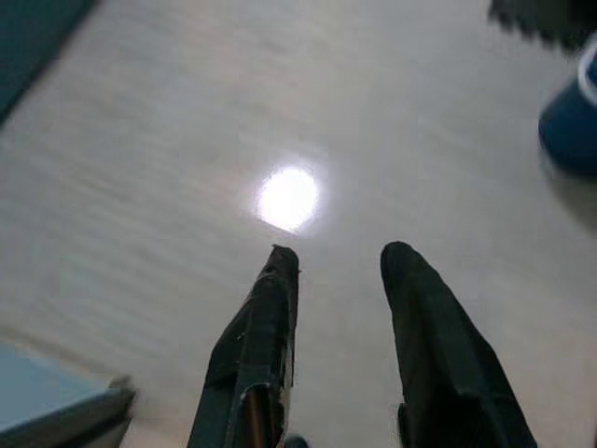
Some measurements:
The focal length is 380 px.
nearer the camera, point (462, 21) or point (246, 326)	point (246, 326)
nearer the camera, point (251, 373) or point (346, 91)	point (251, 373)
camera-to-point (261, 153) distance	75.5 centimetres
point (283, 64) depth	80.7 centimetres
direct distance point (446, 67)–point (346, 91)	23.0 centimetres
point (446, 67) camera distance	82.0 centimetres
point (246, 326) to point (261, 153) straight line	70.4 centimetres
